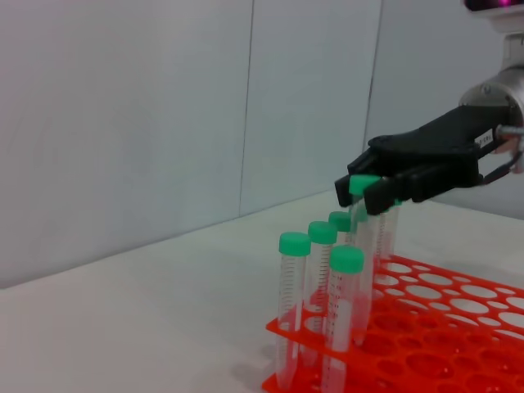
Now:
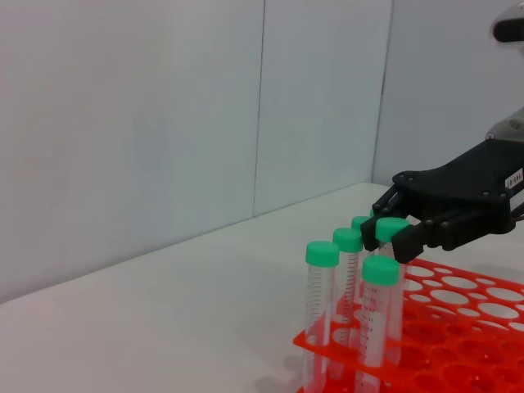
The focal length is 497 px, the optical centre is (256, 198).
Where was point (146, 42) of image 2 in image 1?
[136, 41]
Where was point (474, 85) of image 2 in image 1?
[460, 93]
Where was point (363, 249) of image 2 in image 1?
[337, 240]
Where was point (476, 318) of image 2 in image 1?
[446, 311]
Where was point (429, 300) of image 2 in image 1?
[403, 294]
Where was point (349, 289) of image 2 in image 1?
[322, 279]
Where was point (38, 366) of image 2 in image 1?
[21, 349]
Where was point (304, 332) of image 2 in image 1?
[277, 319]
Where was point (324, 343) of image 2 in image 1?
[295, 329]
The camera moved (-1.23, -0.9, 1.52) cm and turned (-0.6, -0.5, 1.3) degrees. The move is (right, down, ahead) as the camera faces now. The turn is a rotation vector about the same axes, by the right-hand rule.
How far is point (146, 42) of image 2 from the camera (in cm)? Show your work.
Match in image 1: (136, 41)
Lens distortion: small
Without the rotation = (136, 41) rotated by (0.6, 0.5, -1.3) degrees = (137, 38)
Parallax in x = 137 - 146 = -9 px, too small to triangulate
Depth by eye ≈ 52.5 cm
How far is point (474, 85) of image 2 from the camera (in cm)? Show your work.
Match in image 1: (460, 93)
Lens distortion: small
Without the rotation = (460, 93) rotated by (0.6, 0.5, -1.3) degrees = (463, 82)
Parallax in x = 463 - 474 = -11 px
Pixels from centre = 463 - 256 = 207 px
Depth = (focal length * move right - pixels from centre * move ahead) / parallax = (497 * (-1.23) - 207 * 1.52) / (-11) = (-611.31 - 314.64) / (-11) = -925.95 / (-11) = 84.2 cm
